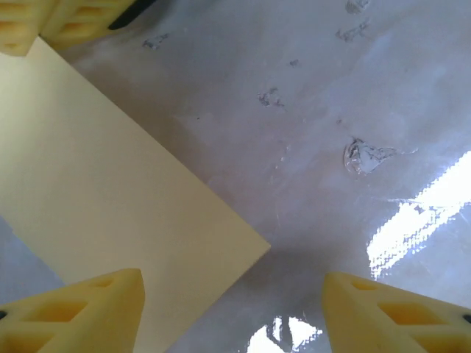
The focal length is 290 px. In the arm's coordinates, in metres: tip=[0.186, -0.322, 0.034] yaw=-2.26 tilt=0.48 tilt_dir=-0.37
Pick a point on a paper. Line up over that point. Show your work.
Paper: pixel (96, 184)
Spot straight below the gripper: (234, 281)
Error right in the image ~ -0.052 m
Error up in the image ~ 0.033 m
Image right, in the arm's axes = (cos(yaw), sin(yaw)) = (cos(-2.26), sin(-2.26)) = (-0.636, -0.772)
Image up, in the arm's axes = (-sin(yaw), cos(yaw)) = (0.772, -0.636)
Move = error right * image right + error up * image up = -0.052 * (-0.636, -0.772) + 0.033 * (0.772, -0.636) = (0.059, 0.019) m
Target = tip + move = (0.186, -0.322) + (0.059, 0.019) = (0.245, -0.303) m
Length of the move = sqrt(0.059**2 + 0.019**2) = 0.062 m
Already lined up (within 0.02 m)? 0.062 >= 0.02, so no
